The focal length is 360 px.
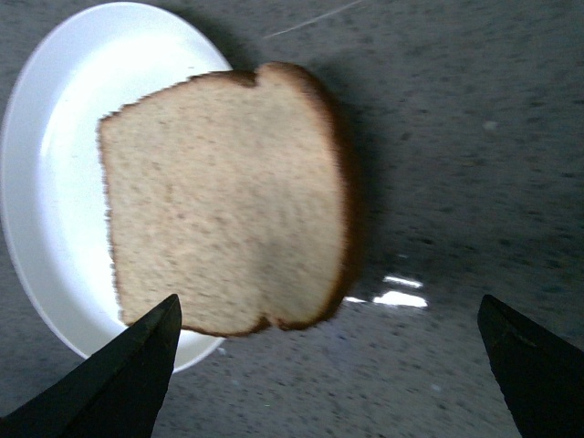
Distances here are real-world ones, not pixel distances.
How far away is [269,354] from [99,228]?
122 mm

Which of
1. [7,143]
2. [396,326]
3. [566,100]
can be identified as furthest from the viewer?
[7,143]

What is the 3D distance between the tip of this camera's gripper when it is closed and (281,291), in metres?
0.03

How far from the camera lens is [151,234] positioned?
0.542 ft

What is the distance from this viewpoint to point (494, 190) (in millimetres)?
128

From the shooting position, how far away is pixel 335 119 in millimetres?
115

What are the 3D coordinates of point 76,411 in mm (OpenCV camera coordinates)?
(-36, 31, 60)

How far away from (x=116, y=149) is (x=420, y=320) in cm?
15.8

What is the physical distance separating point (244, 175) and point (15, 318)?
0.776 feet

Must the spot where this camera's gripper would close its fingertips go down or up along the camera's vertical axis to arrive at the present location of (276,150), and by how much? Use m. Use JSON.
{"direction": "up", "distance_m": 0.047}

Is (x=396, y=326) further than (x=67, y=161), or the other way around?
(x=67, y=161)

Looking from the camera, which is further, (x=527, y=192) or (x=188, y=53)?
(x=188, y=53)

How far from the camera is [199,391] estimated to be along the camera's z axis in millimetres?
193

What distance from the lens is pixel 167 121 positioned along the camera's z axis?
153 mm

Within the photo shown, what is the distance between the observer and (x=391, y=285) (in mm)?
146

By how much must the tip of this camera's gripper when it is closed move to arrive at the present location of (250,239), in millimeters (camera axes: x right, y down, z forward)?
(-23, -17, 32)

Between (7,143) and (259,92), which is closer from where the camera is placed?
(259,92)

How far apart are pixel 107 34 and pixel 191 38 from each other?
5.6 centimetres

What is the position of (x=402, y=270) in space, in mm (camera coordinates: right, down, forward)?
(44, 19, 144)

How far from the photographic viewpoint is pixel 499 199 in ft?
0.42

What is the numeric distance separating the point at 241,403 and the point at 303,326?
8.8 centimetres

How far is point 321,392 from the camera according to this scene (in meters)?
0.16

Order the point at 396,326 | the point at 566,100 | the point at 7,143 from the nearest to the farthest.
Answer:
1. the point at 566,100
2. the point at 396,326
3. the point at 7,143

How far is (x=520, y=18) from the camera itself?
0.12 m

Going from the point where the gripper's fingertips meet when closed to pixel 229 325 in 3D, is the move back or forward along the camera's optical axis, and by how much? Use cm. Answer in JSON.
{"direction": "forward", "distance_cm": 3.8}

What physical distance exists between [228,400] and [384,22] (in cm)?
18.7

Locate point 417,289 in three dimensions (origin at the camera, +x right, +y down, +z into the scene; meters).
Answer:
(0.049, 0.026, 0.142)
